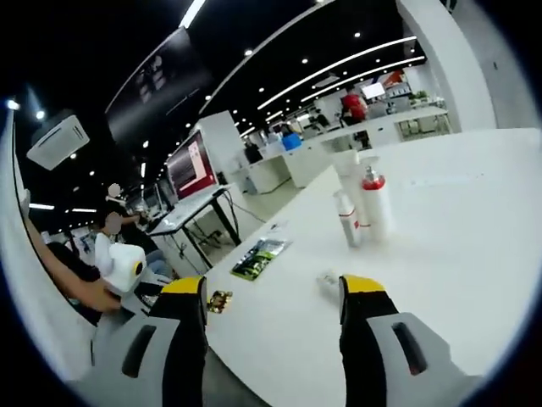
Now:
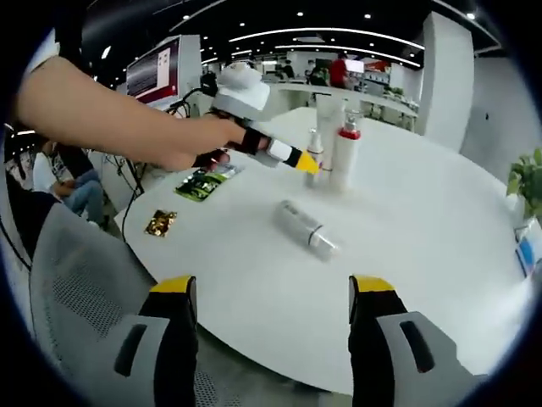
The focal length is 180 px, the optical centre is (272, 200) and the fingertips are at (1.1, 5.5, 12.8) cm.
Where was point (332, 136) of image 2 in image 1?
[358, 191]
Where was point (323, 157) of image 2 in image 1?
[356, 216]
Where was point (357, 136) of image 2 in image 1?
[381, 183]
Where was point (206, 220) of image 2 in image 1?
[259, 297]
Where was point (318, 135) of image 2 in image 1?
[345, 196]
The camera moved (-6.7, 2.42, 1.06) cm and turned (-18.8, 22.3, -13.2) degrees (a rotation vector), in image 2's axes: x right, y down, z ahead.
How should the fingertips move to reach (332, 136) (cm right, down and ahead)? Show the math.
Same point in image 1: (358, 191)
Lens distortion: small
Corrected for the turn = (358, 191) rotated by (18.8, -22.3, 13.2) degrees = (291, 144)
Parallax in x = 291 − 332 = -41 px
Pixels from centre = 291 − 272 = 19 px
Depth = (focal length × move right − pixels from centre × move ahead) / parallax = (180 × (-6.7) − 19 × 1.06) / (-41) = (-1206 − 20.14) / (-41) = -1226.14 / (-41) = 29.9 cm
Right of the camera ≈ 10.8 cm
Down from the camera ≈ -11.7 cm
Offset = (right, down, depth) − fingertips = (10.8, -11.7, 29.9) − (1.1, 5.5, 12.8) = (9.7, -17.2, 17.1) cm
Between the fingers? no
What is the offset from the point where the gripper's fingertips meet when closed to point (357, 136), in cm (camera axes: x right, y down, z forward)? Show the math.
Same point in image 1: (381, 183)
Lens distortion: noticeable, but triangulation still works here
Corrected for the turn = (381, 183) rotated by (18.8, -22.3, 13.2) degrees = (311, 143)
Parallax in x = 311 − 357 = -46 px
Pixels from centre = 311 − 272 = 39 px
Depth = (focal length × move right − pixels from centre × move ahead) / parallax = (180 × (-6.7) − 39 × 1.06) / (-46) = (-1206 − 41.34) / (-46) = -1247.34 / (-46) = 27.1 cm
Right of the camera ≈ 14.6 cm
Down from the camera ≈ -11.1 cm
Offset = (right, down, depth) − fingertips = (14.6, -11.1, 27.1) − (1.1, 5.5, 12.8) = (13.5, -16.6, 14.3) cm
Between the fingers? no
